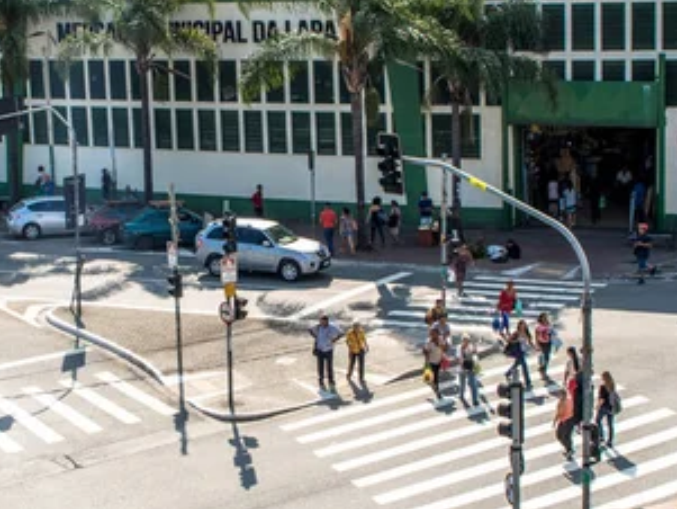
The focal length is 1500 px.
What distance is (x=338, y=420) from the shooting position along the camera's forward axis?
1176 inches

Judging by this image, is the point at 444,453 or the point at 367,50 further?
the point at 367,50

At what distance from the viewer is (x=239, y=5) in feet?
162

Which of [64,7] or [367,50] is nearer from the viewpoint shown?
[367,50]

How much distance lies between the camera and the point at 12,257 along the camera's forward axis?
4618 centimetres

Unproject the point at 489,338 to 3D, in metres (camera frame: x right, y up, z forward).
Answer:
(3.48, -1.96, 35.47)

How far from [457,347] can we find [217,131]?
66.1 ft

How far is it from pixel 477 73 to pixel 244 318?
12.6 m

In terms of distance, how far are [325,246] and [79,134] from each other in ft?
48.2

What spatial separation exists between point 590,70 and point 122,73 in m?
16.7

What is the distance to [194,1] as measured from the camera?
50.3 metres

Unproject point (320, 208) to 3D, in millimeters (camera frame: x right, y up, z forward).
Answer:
(-606, 1544, 50430)

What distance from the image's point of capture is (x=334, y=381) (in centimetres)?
3214

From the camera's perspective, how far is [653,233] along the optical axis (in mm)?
45673

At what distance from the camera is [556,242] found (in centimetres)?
4635

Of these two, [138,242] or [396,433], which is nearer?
[396,433]

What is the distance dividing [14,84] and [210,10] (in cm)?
787

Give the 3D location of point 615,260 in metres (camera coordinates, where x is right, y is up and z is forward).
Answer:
(7.76, -0.15, 43.23)

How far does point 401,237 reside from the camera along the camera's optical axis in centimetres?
4745

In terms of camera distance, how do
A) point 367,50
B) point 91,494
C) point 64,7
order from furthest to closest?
1. point 64,7
2. point 367,50
3. point 91,494

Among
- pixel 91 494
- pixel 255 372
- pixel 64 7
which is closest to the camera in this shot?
pixel 91 494

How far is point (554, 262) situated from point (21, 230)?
17813 millimetres

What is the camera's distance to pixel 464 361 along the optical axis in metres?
31.1
